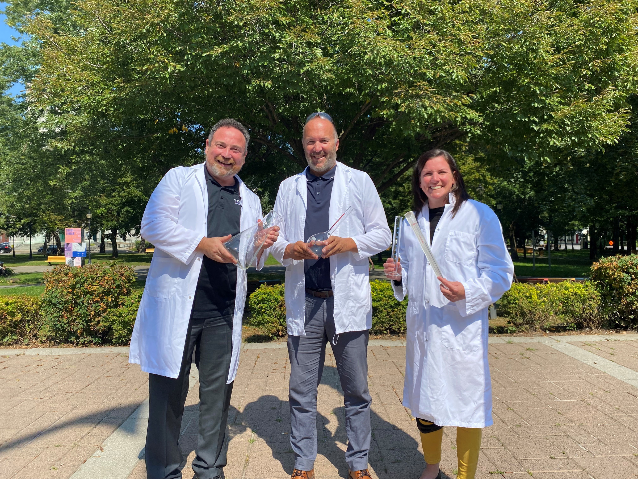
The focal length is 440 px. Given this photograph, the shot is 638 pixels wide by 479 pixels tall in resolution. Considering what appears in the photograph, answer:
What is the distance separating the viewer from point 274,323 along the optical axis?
6422 millimetres

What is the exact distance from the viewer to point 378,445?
326 centimetres

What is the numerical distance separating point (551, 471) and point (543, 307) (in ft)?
13.9

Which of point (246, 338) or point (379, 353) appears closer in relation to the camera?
point (379, 353)

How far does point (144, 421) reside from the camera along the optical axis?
3.72 meters

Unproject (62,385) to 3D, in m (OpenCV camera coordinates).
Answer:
(-2.64, 1.50, 4.57)

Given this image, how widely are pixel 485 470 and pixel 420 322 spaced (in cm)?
118

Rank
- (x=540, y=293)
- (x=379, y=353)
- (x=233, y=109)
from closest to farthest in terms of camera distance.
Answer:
(x=379, y=353)
(x=540, y=293)
(x=233, y=109)

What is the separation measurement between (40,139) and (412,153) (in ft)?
37.5

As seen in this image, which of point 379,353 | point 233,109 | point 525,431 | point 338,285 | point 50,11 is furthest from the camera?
point 50,11

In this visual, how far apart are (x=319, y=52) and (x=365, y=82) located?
869 millimetres

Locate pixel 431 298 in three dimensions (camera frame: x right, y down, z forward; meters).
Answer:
(0.63, 0.33, 2.51)

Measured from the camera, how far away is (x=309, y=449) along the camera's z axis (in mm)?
2736

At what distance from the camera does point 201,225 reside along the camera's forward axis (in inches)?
105

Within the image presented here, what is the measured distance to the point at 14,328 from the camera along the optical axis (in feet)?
20.7

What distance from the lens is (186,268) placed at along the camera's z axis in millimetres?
2584

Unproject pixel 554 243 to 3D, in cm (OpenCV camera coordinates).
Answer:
(2935, 48, 5525)

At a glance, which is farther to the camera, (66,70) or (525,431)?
(66,70)

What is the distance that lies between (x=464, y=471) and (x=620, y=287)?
5403mm

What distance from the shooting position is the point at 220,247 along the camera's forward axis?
2500 mm

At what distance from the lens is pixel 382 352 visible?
5707 mm

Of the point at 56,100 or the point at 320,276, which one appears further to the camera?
the point at 56,100

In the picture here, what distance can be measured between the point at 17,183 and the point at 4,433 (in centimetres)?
1445
